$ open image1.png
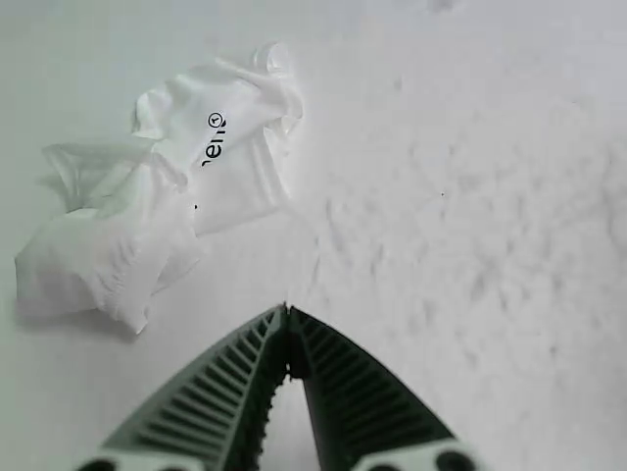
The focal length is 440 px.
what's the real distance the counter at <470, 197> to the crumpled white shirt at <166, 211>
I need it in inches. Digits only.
8.5
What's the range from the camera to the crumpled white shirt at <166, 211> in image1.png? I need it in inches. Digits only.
12.5
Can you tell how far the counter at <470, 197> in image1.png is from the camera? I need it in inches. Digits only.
12.3
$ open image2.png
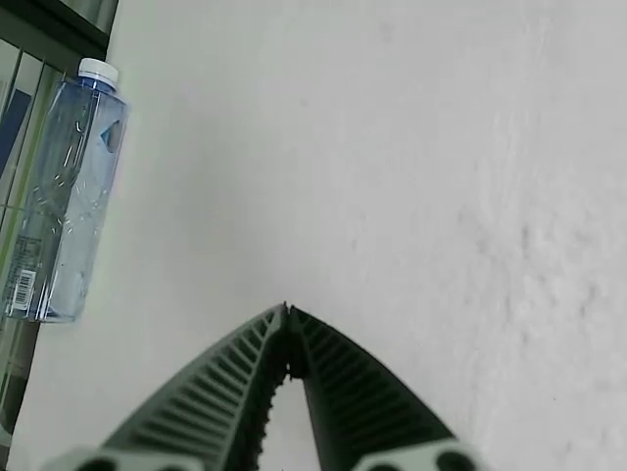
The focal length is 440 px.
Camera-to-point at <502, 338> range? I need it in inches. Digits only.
11.4
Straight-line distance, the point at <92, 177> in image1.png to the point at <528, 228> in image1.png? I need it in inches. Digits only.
12.6
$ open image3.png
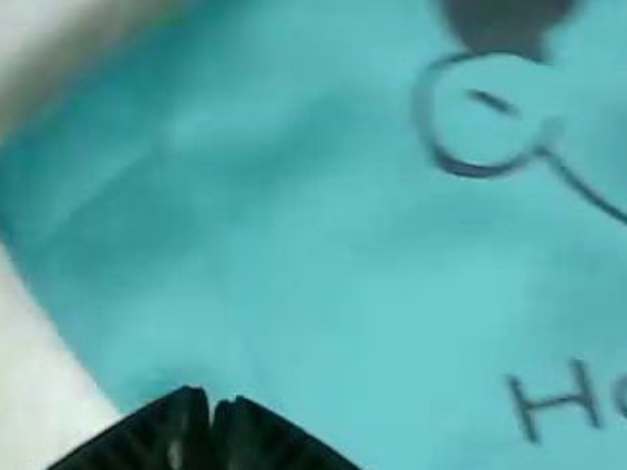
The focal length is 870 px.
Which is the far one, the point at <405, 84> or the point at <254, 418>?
point at <405, 84>
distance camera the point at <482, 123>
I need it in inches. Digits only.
6.5
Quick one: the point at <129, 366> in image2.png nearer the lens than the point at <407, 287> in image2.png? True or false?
False
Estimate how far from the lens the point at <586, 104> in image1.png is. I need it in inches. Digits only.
12.5
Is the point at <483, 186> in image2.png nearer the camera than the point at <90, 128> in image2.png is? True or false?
True
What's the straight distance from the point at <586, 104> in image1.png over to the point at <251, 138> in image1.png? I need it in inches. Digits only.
9.6
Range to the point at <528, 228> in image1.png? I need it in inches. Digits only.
11.8
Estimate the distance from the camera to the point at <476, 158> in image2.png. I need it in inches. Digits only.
12.3
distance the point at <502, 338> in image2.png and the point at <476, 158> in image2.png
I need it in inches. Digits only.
4.9
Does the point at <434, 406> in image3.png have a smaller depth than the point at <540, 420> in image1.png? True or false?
True
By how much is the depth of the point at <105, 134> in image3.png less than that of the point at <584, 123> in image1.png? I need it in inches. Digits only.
6.0
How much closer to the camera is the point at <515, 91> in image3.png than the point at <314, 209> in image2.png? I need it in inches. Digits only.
7.2
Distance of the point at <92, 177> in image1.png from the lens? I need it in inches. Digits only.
13.4
